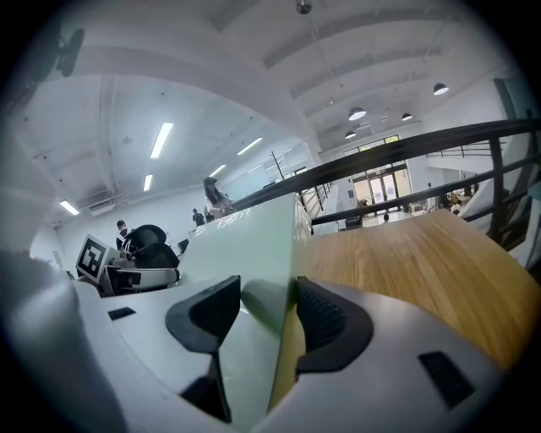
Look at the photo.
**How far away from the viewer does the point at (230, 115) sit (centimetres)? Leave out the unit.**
333.5

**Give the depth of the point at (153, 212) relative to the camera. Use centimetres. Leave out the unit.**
430.3

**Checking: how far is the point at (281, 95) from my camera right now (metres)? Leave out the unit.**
2.416

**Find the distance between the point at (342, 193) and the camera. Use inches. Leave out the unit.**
270.5

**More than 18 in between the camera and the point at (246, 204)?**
Yes.

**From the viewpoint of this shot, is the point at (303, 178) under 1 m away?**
Yes.

